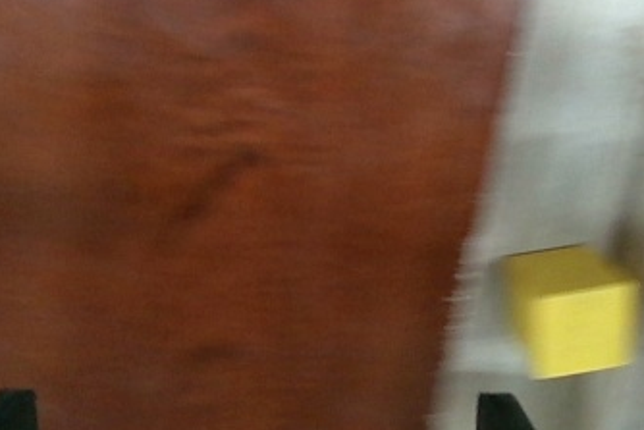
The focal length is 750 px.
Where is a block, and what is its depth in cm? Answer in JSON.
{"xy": [571, 309], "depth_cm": 40.5}
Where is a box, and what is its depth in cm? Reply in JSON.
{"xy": [164, 180], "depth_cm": 29.8}
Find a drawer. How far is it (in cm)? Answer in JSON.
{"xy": [625, 122], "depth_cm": 52.7}
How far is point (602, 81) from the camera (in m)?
0.52
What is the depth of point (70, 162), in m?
0.29
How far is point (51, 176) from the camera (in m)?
0.29
